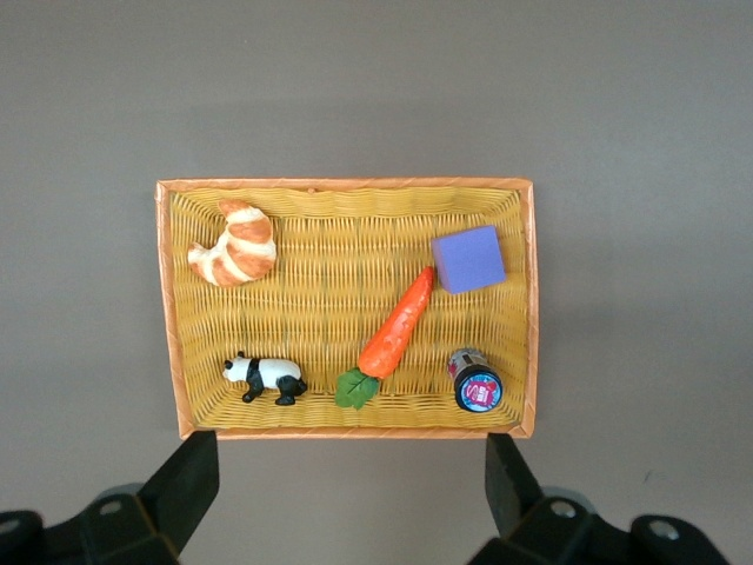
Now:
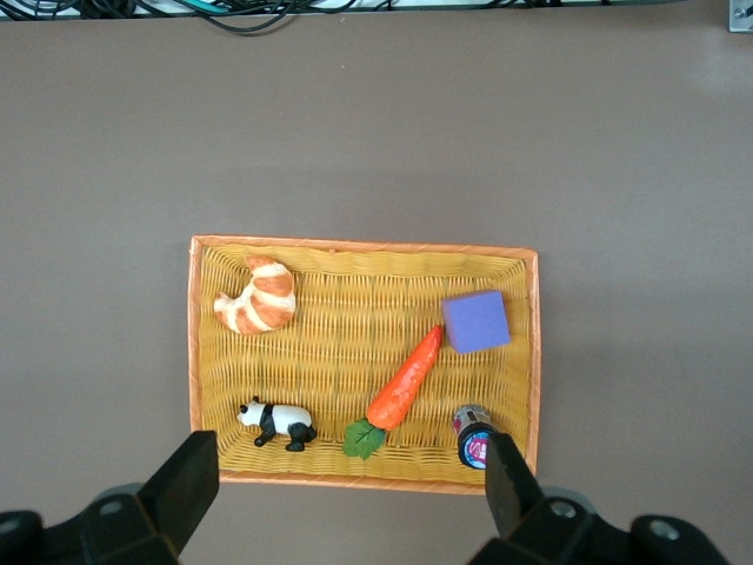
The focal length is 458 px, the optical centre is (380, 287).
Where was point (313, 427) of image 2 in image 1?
[303, 380]
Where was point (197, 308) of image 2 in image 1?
[169, 261]
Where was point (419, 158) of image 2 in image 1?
[401, 85]
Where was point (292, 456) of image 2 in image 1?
[282, 410]
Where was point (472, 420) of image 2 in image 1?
[468, 363]
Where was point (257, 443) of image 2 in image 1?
[245, 399]
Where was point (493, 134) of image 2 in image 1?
[481, 55]
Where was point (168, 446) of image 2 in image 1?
[153, 408]
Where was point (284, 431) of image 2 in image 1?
[272, 385]
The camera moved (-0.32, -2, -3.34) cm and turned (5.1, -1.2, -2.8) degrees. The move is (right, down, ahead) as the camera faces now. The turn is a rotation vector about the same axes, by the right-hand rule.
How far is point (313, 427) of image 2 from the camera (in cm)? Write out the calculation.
In image 1: (303, 380)
Lens distortion: small
Without the rotation = (303, 380) rotated by (-5.1, 1.2, 2.8) degrees = (306, 419)
Shift in y = 419 - 427 = -8 px, too small to triangulate
Estimated depth ≈ 57.9 cm
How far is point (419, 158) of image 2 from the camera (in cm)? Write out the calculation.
In image 1: (401, 85)
Lens distortion: small
Without the rotation = (401, 85) rotated by (-5.1, 1.2, 2.8) degrees = (418, 133)
Shift in y = 133 - 158 = -25 px
Pixels from centre = 133 - 287 = -154 px
Depth = (focal length · move down - pixels from centre · move ahead) / shift = (458 · (-2) - (-154) · (-3.34)) / (-25) = (-916 - 514.36) / (-25) = -1430.36 / (-25) = 57.2 cm
